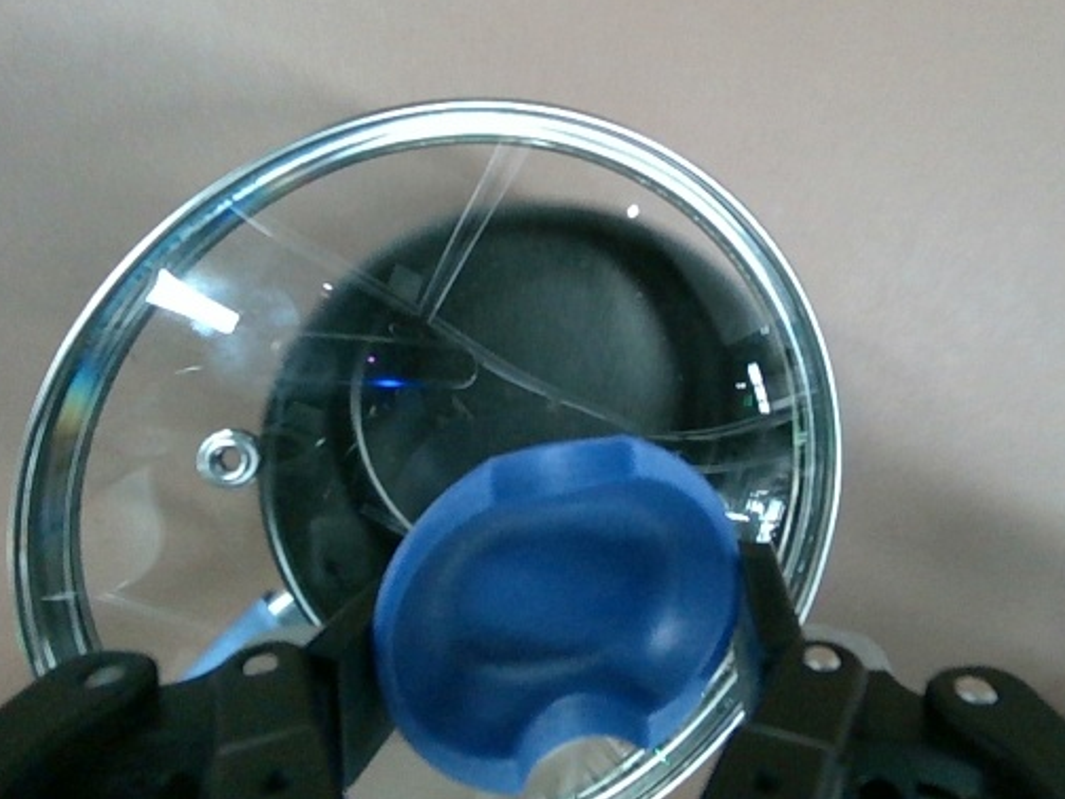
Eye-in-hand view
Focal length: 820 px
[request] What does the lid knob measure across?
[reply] 5.9 centimetres
